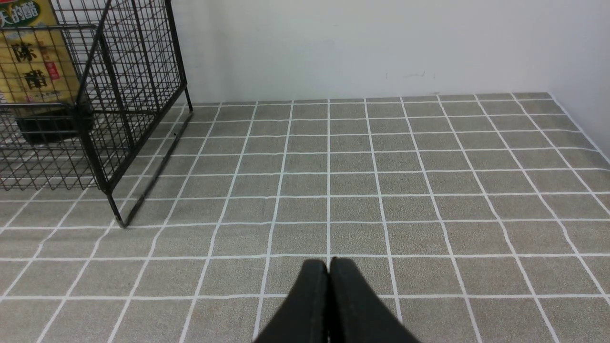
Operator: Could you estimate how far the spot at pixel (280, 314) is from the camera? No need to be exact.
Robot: approximately 9 cm
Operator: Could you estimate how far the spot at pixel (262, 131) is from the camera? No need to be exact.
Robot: approximately 53 cm
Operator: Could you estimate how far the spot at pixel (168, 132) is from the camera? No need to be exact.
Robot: approximately 53 cm
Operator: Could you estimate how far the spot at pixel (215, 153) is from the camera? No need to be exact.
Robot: approximately 49 cm
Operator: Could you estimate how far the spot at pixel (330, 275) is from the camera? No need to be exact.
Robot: approximately 10 cm
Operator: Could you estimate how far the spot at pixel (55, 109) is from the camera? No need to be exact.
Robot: approximately 43 cm
